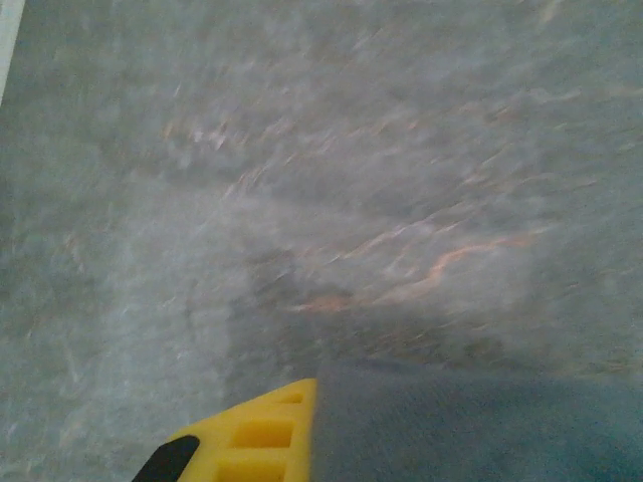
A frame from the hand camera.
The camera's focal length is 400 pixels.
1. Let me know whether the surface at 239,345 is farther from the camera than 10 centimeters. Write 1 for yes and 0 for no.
1
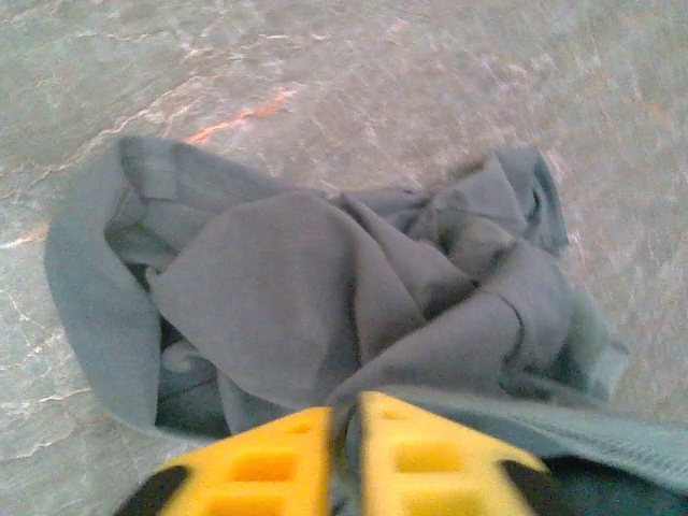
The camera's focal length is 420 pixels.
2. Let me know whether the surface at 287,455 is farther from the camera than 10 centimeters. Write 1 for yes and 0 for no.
0
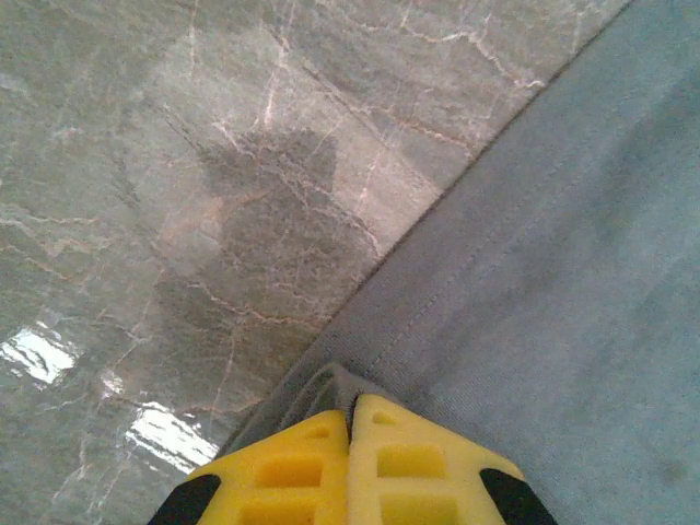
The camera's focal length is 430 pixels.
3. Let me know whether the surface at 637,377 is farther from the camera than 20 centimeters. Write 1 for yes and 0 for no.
0
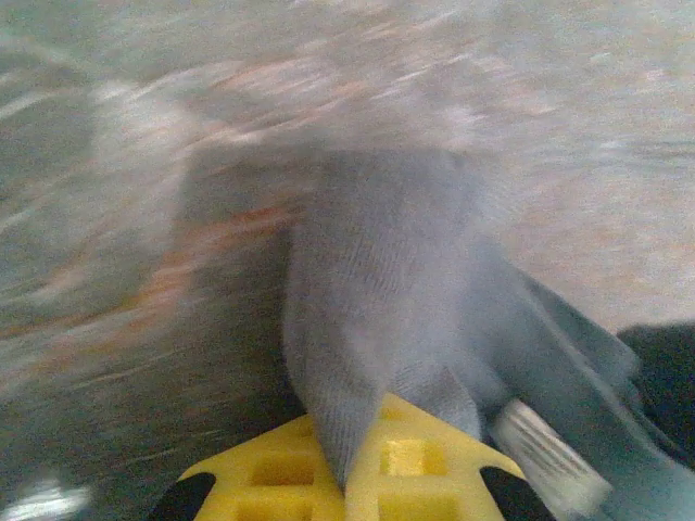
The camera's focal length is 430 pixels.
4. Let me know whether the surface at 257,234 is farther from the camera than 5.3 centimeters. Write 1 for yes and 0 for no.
1
